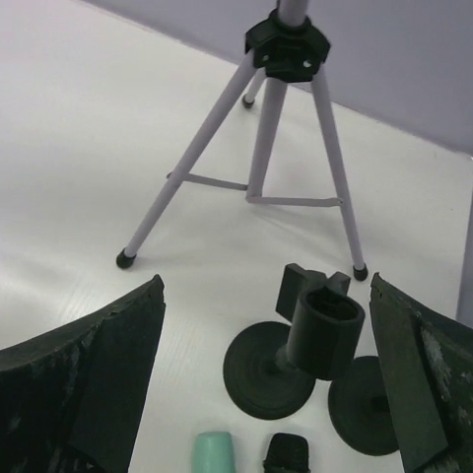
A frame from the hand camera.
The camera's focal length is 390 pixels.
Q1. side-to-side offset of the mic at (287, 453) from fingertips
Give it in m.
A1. 0.011 m to the right.

